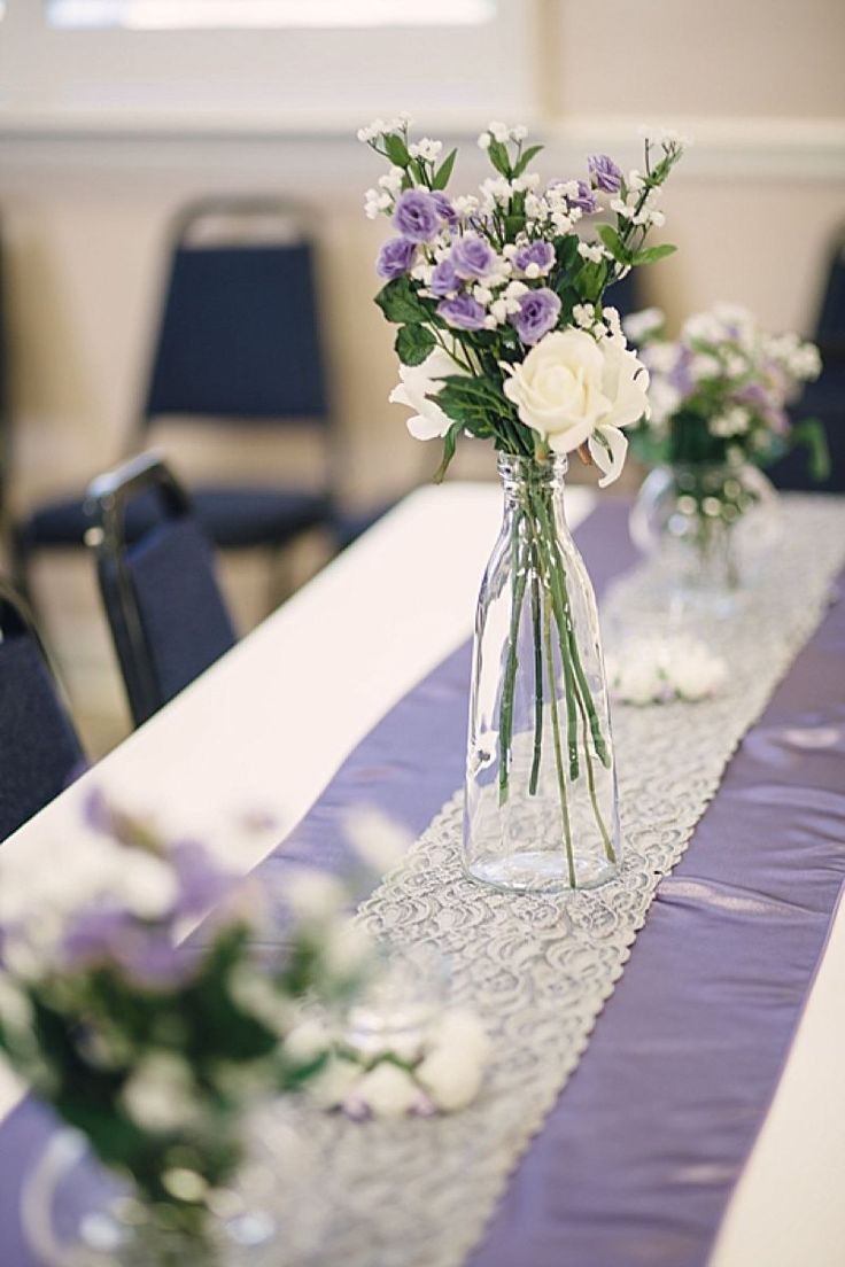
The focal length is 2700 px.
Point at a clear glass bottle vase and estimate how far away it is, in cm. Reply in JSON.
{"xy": [540, 705], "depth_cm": 180.0}
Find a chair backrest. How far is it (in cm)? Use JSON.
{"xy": [155, 583], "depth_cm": 234.9}
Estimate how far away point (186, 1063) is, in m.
1.369
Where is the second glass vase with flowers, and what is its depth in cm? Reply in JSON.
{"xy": [536, 410], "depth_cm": 168.1}
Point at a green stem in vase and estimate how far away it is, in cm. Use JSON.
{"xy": [510, 662], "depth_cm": 180.1}
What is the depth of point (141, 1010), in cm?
137.7
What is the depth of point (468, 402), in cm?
173.1
